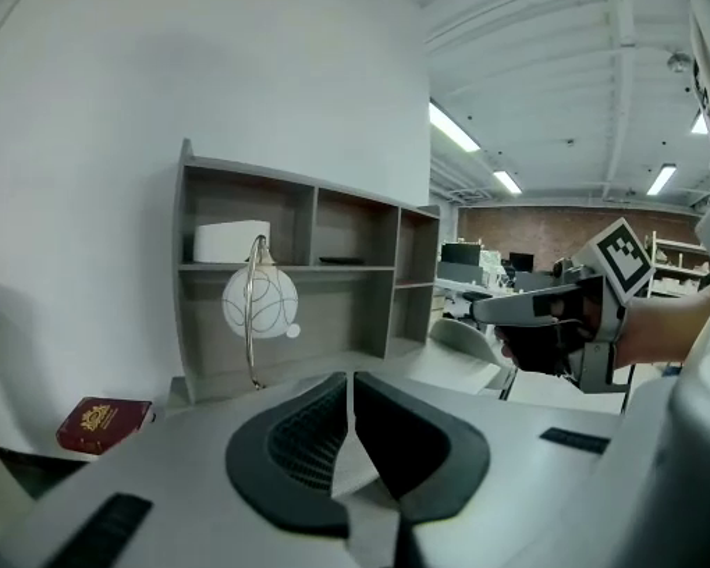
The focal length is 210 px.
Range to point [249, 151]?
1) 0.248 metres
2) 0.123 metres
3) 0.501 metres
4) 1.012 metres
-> 3)
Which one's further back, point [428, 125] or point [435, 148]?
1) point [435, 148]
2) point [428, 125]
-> 1)
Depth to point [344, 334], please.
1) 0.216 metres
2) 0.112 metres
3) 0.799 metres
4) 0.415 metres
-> 3)
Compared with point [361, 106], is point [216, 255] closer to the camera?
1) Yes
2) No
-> 1)
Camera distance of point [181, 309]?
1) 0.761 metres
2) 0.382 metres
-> 2)
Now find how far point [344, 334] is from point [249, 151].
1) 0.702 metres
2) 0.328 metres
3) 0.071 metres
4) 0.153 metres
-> 1)
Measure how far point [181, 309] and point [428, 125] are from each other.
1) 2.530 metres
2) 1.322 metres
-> 2)
